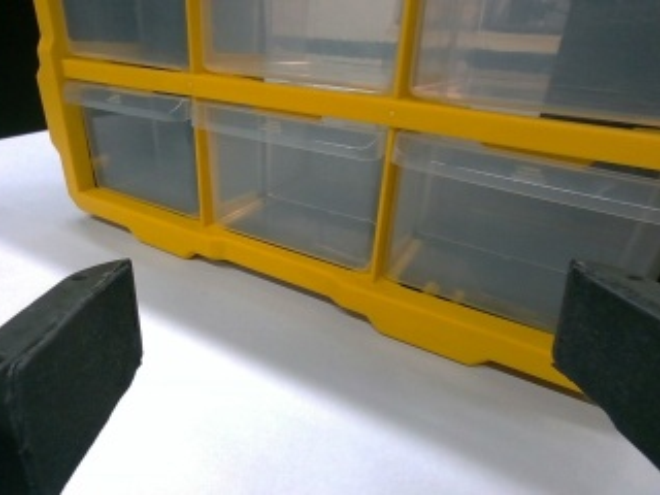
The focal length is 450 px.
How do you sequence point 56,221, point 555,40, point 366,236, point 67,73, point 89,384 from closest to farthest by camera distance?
point 89,384, point 555,40, point 366,236, point 67,73, point 56,221

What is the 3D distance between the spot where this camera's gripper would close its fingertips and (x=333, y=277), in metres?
0.136

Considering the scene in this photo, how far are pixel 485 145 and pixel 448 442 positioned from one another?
122 mm

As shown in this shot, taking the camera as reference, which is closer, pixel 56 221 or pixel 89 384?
pixel 89 384

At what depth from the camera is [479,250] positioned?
0.714 ft

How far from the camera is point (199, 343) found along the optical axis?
0.740ft

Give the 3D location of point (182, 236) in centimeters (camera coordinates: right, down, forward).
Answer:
(-9.8, -0.8, 29.1)

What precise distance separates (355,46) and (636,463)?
20.9cm

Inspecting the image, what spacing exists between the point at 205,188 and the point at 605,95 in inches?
8.33

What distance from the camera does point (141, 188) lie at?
0.318 meters

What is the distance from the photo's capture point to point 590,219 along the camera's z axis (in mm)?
188

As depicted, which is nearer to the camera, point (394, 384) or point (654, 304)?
point (654, 304)

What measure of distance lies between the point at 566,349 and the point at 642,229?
0.371 feet

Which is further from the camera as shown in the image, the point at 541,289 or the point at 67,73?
the point at 67,73

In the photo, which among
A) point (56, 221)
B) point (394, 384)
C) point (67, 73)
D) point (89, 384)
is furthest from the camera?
point (56, 221)

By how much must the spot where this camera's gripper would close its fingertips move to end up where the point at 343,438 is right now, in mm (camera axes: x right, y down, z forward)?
(2, 71, 68)

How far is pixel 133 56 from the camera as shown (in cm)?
27.1

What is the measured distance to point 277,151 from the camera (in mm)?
249

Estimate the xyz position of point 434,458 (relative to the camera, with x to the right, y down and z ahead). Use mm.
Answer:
(40, 82, 176)

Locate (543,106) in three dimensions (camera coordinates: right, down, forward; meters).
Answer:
(0.083, -0.055, 0.178)

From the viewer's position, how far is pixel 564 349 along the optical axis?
97 millimetres

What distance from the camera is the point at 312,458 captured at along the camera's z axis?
0.172 metres

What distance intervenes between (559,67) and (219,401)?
19.2 centimetres

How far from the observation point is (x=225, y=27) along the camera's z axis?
0.235 meters

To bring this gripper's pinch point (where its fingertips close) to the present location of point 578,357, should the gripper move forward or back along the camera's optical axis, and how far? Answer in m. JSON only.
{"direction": "back", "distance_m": 0.019}

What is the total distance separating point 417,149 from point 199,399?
0.146 meters

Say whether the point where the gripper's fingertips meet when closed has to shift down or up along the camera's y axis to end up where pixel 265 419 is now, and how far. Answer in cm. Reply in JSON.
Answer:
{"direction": "down", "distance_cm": 6.6}
